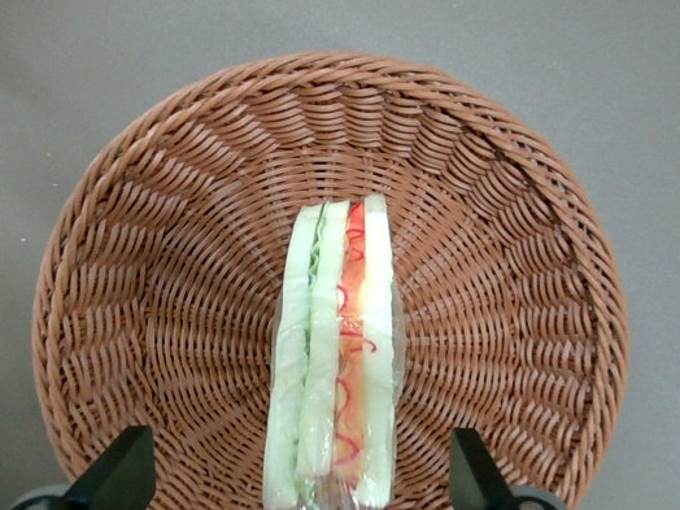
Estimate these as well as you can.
> How far does the camera sit from the round reddish-brown wicker basket seen at (x=160, y=282) in millimeters? Leave out the unit.
288
> Report the depth value at the pale triangular sandwich wedge seen at (x=330, y=365). Give it in millimeters. Leave out the unit.
199
> In this image, which is closer: the surface at (x=296, y=29) or the surface at (x=352, y=336)?
surface at (x=352, y=336)
> Need the farther of the surface at (x=441, y=122) and the surface at (x=199, y=1) from the camera.
surface at (x=199, y=1)
> Report the depth value at the surface at (x=269, y=201). Give it in millimeters. Leave out the unit.
282
